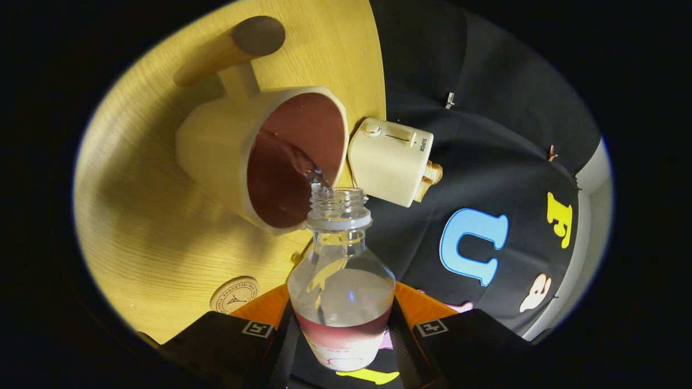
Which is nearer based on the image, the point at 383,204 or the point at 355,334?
the point at 355,334

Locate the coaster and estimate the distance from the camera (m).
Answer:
[234,294], 0.183 m

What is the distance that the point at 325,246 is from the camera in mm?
91

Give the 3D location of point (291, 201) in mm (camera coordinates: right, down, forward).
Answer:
(-34, 5, 110)

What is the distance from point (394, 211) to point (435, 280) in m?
0.32

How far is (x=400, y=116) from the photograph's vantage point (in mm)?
860

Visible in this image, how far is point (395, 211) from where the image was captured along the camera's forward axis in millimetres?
652

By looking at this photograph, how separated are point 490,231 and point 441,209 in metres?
0.24

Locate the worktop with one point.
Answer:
[143,230]

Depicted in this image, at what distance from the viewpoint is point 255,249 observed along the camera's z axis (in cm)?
22.0

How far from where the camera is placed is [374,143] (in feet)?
1.11

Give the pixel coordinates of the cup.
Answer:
[262, 156]

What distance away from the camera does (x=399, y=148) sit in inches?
12.74

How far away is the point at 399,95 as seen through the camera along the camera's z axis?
82.5cm

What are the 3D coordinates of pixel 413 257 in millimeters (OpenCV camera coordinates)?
(230, 243, 568)

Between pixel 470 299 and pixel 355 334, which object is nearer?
pixel 355 334

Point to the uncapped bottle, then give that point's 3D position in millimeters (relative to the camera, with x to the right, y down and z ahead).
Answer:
[341, 292], at (-2, 56, 80)

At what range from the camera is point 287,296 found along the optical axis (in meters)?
0.10

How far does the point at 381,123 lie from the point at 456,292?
0.65 meters

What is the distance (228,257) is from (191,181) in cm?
11.4

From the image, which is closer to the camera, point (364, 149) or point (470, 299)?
point (364, 149)
